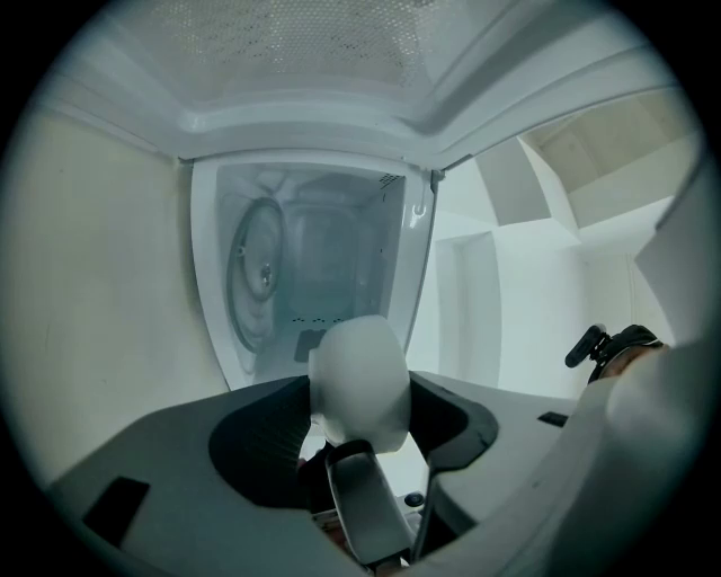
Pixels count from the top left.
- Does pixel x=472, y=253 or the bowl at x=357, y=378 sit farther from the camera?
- Pixel x=472, y=253.
